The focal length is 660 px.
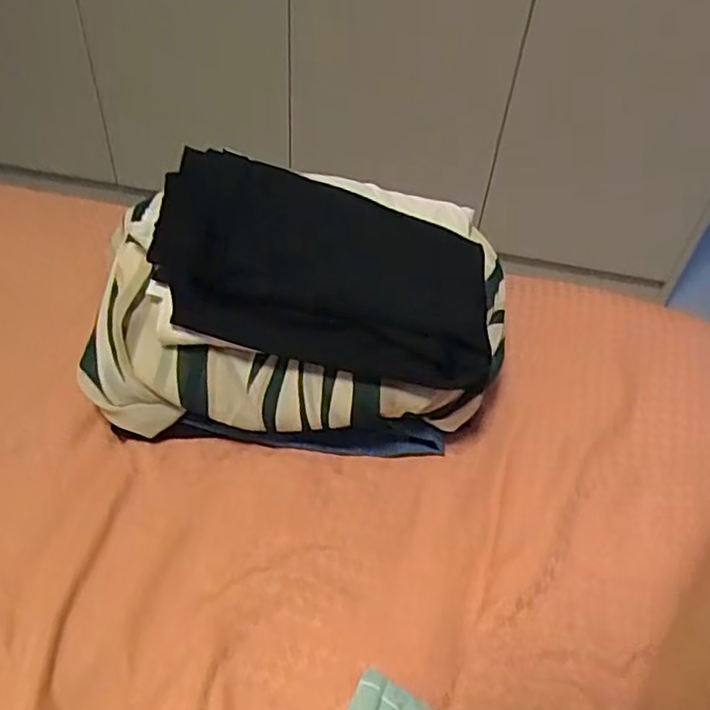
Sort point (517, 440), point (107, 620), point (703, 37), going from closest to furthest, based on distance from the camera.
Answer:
point (107, 620) < point (517, 440) < point (703, 37)

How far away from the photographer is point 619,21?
742 millimetres

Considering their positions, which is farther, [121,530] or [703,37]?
[703,37]

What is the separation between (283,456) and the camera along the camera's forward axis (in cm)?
55.2

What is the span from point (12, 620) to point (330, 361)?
279 mm

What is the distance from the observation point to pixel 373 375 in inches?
19.36

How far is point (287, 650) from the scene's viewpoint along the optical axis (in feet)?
1.48

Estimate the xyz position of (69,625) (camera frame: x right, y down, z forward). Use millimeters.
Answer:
(-193, 183, 448)

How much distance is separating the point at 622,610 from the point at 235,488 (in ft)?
0.98

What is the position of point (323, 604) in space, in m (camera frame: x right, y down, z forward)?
(-0.022, 0.177, 0.471)

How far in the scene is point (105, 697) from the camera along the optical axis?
1.394ft

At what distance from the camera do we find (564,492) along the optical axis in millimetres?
532

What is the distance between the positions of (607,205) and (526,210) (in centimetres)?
14.9

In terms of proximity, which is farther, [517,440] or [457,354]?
[517,440]

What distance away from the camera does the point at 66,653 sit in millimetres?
437

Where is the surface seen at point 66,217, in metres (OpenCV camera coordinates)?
(-0.328, -0.156, 0.751)

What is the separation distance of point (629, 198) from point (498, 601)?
3.174 ft

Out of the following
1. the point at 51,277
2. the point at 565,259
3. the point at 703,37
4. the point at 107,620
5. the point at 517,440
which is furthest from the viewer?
the point at 565,259

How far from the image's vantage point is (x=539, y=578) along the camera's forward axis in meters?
0.49

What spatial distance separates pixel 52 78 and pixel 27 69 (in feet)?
0.22

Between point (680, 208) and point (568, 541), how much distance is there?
979 mm

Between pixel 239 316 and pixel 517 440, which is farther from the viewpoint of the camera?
pixel 517 440

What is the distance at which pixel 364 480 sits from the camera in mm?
542
